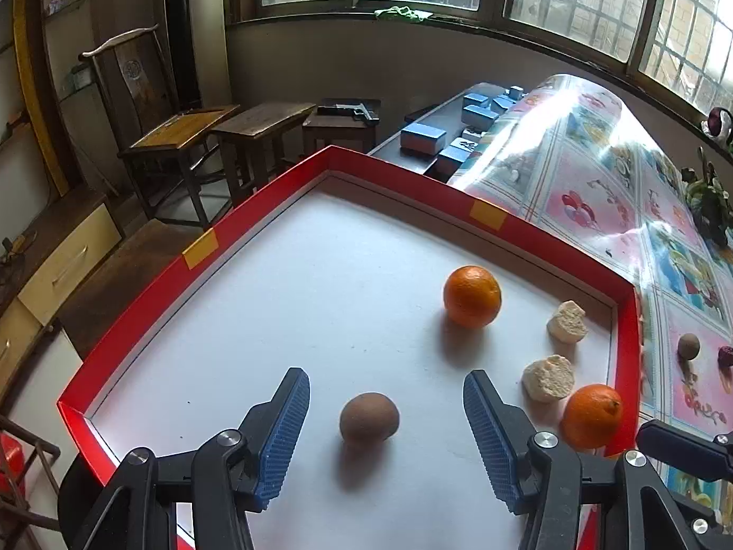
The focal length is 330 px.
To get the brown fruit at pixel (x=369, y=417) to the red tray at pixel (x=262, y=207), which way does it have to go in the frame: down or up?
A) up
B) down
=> A)
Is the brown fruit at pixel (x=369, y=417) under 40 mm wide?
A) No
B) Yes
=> B)
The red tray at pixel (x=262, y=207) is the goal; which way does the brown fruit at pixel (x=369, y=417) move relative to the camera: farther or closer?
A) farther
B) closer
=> A)
